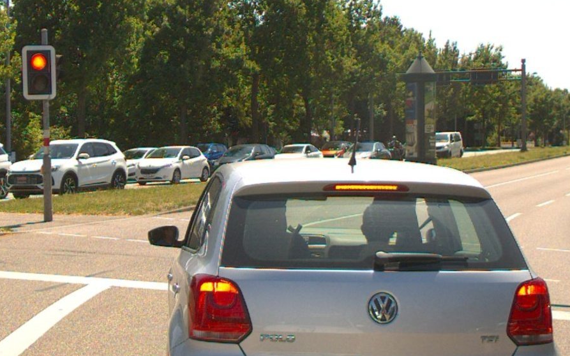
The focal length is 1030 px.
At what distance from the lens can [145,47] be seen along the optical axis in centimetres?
5406

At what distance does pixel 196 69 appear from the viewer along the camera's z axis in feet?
182

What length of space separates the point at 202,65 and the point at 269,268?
2411 inches

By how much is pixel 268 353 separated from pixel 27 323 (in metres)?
5.27

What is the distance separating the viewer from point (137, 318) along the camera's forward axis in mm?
9208

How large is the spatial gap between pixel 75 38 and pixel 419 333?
138 ft

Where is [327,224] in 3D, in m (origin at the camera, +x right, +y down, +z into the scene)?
(0.16, 0.17, 4.07)

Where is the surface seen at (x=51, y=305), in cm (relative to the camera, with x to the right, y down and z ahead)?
(-226, 117, 984)

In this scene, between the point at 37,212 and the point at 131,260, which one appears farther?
the point at 37,212

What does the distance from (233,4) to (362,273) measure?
197 feet

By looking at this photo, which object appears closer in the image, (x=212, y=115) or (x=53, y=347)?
(x=53, y=347)

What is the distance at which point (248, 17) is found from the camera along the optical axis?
62.9m

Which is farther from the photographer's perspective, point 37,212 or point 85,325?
point 37,212

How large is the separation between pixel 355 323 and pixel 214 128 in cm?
6840

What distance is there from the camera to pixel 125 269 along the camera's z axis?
42.0 ft

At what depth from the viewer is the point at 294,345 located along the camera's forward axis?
401 centimetres

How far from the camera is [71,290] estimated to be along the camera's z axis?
35.4 feet

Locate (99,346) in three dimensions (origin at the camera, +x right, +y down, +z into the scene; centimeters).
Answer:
(-143, 124, 790)

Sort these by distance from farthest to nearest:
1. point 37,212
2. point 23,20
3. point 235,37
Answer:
point 235,37 > point 23,20 > point 37,212

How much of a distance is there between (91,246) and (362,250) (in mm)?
11390

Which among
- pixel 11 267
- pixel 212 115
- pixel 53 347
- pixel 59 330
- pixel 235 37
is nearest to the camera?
pixel 53 347

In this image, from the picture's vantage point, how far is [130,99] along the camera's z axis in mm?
54841

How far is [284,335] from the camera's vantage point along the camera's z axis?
3977mm
